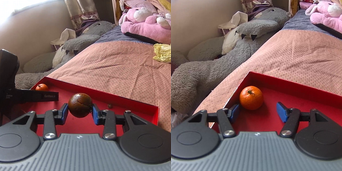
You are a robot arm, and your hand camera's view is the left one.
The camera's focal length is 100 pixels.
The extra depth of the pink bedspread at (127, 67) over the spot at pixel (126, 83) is 4.0 centimeters.
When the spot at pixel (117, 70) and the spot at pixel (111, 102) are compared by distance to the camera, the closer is the spot at pixel (111, 102).
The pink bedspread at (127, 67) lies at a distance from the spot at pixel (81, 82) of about 15.6 centimeters.
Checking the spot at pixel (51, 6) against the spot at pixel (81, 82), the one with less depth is the spot at pixel (81, 82).
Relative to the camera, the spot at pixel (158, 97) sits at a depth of 20.6 centimeters.
